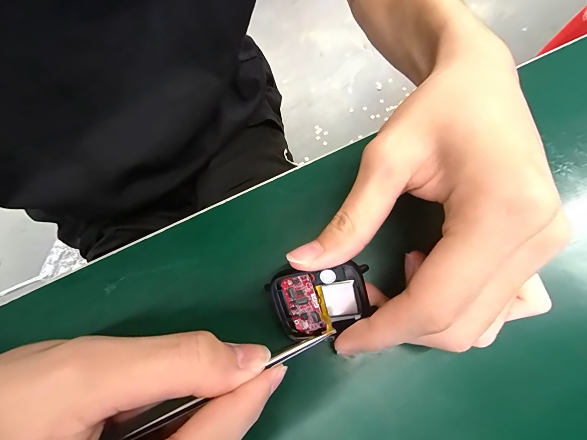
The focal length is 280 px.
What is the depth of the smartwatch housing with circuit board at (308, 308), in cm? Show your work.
Edges: (265, 289), (368, 267)
True size ≈ 5.0 cm
Apparent size = √((368 − 265)² + (289 − 267)²) = 105 px
Depth = focal length × true size / apparent size = 280 × 5.0 / 105 = 13.3 cm
